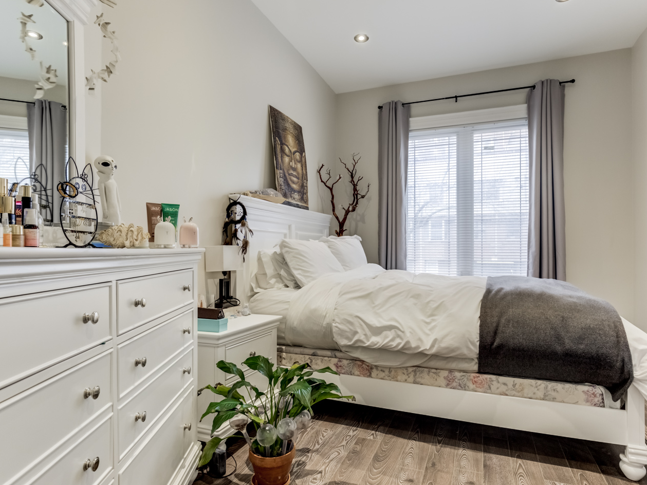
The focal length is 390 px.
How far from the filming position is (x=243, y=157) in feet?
9.10

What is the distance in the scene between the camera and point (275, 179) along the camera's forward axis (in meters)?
3.16

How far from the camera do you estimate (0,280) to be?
0.66 metres

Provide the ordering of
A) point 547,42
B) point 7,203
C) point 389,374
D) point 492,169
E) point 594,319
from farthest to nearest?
point 492,169 > point 547,42 > point 389,374 > point 594,319 > point 7,203

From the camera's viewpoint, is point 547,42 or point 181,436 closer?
point 181,436

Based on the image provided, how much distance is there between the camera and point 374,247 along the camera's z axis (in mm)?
4483

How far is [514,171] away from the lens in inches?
155

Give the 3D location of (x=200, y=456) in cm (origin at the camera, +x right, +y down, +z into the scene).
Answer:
(-50, 87, 160)

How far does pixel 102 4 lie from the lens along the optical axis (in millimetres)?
1642

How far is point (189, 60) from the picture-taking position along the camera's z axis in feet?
7.18

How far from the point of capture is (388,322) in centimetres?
199

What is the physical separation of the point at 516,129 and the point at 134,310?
401 cm

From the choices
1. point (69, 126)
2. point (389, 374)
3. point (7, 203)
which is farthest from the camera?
point (389, 374)

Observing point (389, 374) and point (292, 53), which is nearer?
point (389, 374)

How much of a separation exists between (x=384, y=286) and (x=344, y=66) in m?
2.70

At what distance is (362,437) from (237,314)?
0.94m

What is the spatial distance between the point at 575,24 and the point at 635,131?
1107 millimetres

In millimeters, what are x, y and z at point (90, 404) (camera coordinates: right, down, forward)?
(-541, 376, 931)

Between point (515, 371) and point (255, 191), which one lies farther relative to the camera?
point (255, 191)

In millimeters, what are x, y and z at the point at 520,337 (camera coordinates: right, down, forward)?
(915, 439, 1780)

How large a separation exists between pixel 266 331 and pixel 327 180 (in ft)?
8.59

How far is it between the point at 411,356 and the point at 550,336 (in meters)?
0.64

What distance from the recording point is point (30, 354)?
0.74 meters
